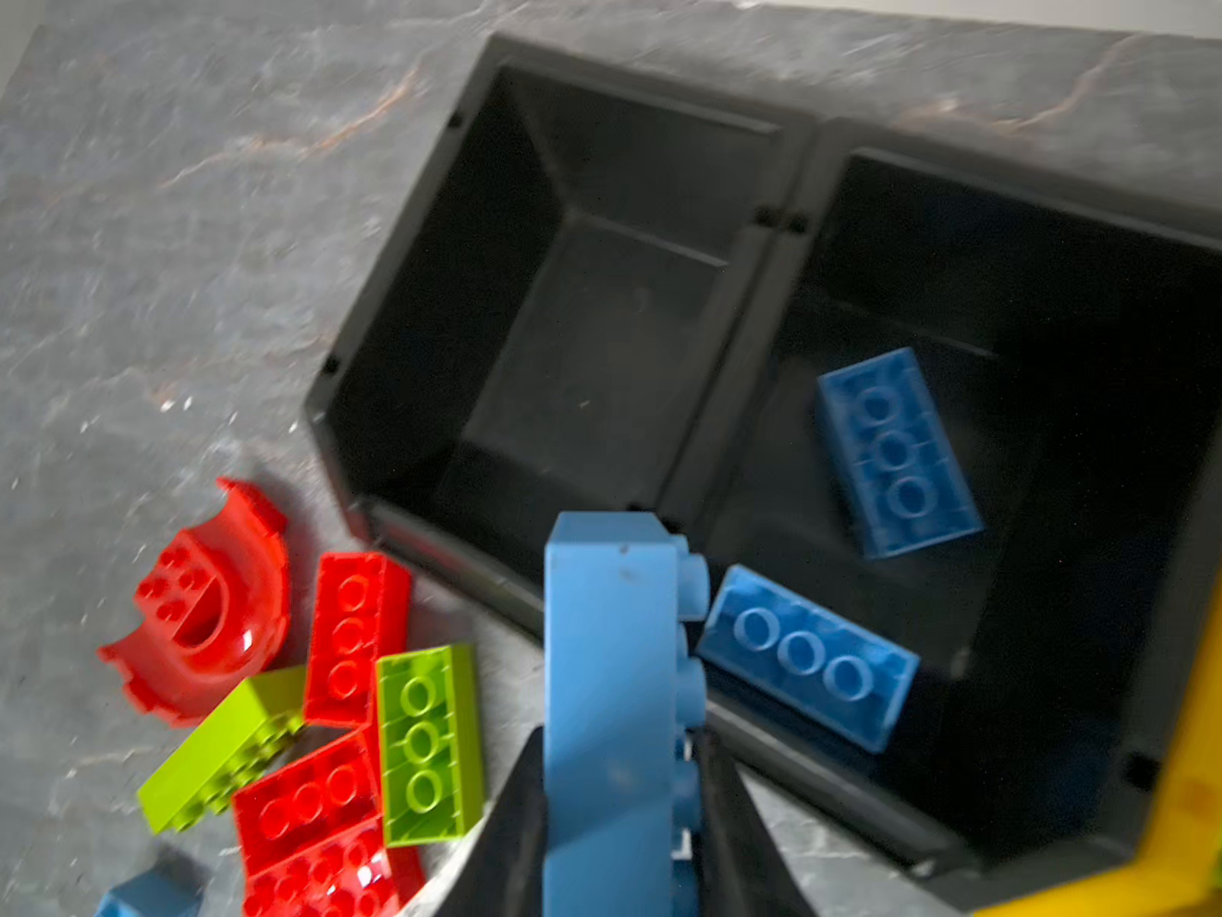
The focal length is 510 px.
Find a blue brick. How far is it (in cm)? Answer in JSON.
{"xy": [604, 636], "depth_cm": 7.4}
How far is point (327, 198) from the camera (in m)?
0.288
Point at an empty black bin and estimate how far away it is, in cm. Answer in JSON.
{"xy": [638, 150], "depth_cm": 18.5}
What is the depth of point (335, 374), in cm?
16.7
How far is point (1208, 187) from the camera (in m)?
0.198
